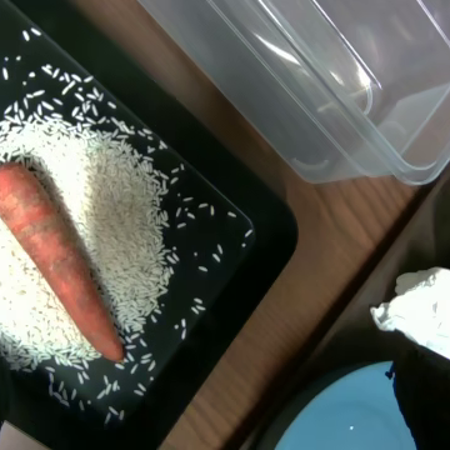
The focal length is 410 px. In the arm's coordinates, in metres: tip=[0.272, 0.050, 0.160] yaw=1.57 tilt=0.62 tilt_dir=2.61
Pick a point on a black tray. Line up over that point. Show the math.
Black tray: at (226, 244)
Going straight down, the gripper lands at: (105, 296)
Offset right in the picture: about 0.081 m
Offset up in the picture: about 0.033 m
Picture right, in the arm's axes = (cos(yaw), sin(yaw)) = (cos(1.57), sin(1.57)) = (0.001, 1.000)
Picture up, in the arm's axes = (-sin(yaw), cos(yaw)) = (-1.000, 0.001)
Move = offset right * picture right + offset up * picture up = 0.081 * (0.001, 1.000) + 0.033 * (-1.000, 0.001) = (-0.033, 0.081) m
Goal = tip + move = (0.272, 0.050) + (-0.033, 0.081) = (0.239, 0.131) m
Length of the move = sqrt((-0.033)^2 + 0.081^2) = 0.087 m
Already lined up (within 0.02 m)? 0.087 >= 0.02, so no
